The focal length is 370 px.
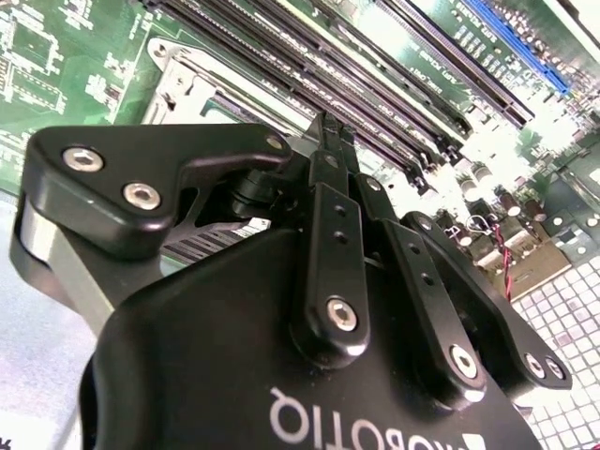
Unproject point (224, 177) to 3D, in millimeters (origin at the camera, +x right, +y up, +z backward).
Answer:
(-22, 14, -111)

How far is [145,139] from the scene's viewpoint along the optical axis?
0.089 metres

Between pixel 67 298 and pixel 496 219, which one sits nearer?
pixel 67 298

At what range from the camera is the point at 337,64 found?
154 millimetres

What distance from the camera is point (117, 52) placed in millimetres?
155

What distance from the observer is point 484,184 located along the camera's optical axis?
18.5 cm

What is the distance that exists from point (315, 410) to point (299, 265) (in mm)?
31

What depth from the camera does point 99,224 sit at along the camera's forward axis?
7.1cm

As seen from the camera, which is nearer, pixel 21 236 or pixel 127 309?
pixel 127 309

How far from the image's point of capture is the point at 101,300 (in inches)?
2.71

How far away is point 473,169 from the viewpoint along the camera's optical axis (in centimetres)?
18.8

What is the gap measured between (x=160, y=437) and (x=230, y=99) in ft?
0.469

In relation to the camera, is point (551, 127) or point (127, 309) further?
point (551, 127)

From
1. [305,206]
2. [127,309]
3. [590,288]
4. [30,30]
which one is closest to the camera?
[127,309]

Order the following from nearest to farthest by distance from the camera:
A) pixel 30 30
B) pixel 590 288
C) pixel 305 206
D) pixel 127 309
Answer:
pixel 127 309 < pixel 305 206 < pixel 30 30 < pixel 590 288

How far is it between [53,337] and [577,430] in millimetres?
235

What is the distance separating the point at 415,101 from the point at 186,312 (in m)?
0.142

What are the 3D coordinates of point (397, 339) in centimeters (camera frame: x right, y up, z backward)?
(2.2, -2.6, -8.2)

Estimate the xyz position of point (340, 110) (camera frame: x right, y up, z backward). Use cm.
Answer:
(1.9, 5.1, -16.8)

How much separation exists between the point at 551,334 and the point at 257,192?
0.161 meters

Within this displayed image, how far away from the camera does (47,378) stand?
6.32 inches

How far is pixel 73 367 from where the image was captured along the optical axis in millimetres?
168
